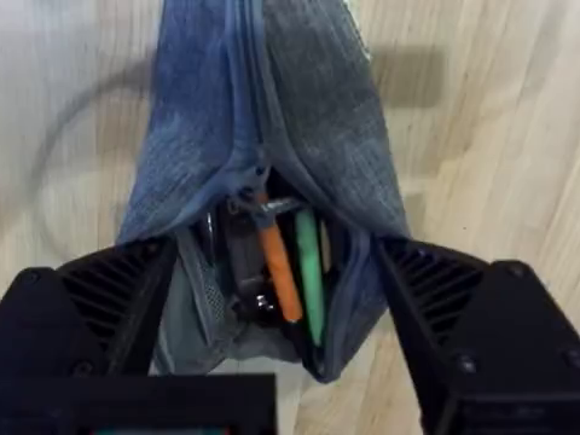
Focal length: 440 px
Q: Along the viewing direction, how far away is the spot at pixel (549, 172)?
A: 27.0 centimetres
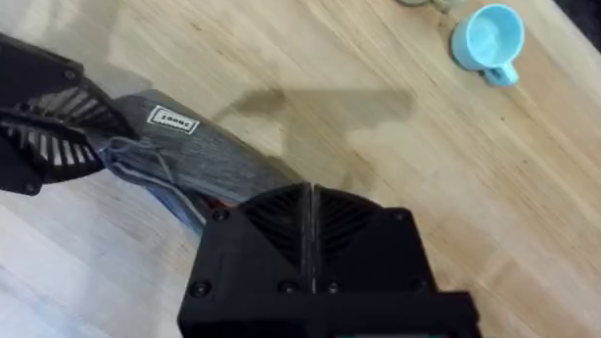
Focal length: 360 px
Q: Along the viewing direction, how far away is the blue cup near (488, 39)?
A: 33.5 centimetres
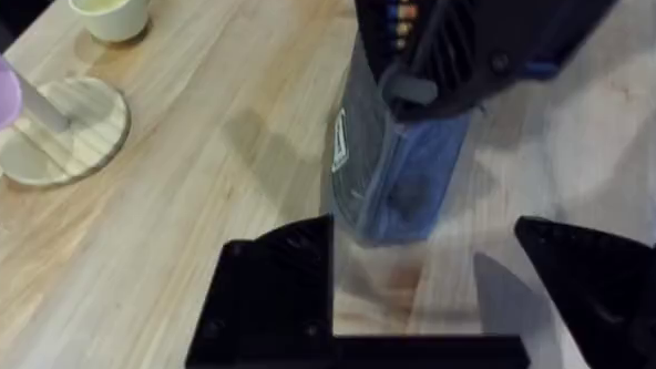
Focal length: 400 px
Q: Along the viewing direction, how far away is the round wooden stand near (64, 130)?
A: 31.9 centimetres
